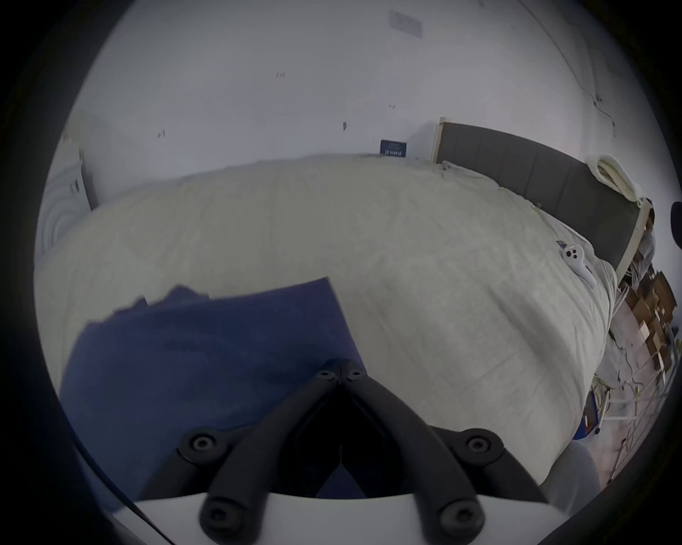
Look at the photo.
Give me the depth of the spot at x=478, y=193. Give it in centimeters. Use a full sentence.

The estimated depth of the spot at x=478, y=193 from the camera is 53.6 centimeters.

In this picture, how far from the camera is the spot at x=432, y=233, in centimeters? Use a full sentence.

From the lens, the spot at x=432, y=233 is about 28.8 centimeters away.

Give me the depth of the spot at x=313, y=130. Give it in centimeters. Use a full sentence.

The spot at x=313, y=130 appears at a camera distance of 84.9 centimeters.

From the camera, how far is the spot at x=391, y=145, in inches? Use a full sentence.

From the lens, the spot at x=391, y=145 is about 39.5 inches away.

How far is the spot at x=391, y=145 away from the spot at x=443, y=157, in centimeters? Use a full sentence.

Between the spot at x=391, y=145 and the spot at x=443, y=157, the distance is 31.4 centimeters.

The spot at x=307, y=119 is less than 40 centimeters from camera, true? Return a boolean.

False

